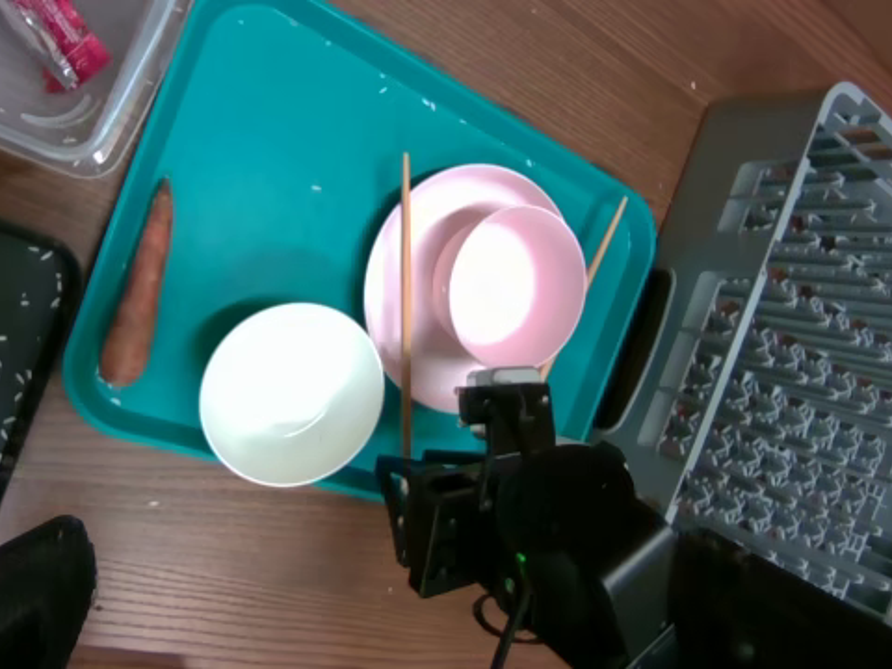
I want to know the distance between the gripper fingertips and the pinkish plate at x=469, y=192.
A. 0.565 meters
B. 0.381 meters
B
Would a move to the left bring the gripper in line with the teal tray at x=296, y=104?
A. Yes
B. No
A
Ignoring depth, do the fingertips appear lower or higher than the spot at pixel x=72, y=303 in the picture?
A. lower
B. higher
A
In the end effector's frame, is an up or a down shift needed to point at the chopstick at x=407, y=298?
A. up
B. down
B
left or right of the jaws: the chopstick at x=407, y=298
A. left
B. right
B
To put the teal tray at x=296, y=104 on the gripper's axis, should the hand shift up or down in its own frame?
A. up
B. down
A
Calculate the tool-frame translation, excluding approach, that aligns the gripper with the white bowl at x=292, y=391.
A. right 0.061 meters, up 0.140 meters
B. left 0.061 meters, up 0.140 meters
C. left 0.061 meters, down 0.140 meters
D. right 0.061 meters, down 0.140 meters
C
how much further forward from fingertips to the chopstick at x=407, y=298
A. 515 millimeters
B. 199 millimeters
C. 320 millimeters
C
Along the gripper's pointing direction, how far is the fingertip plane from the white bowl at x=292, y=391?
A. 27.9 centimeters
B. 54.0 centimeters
A
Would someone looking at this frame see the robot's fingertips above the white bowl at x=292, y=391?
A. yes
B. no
B
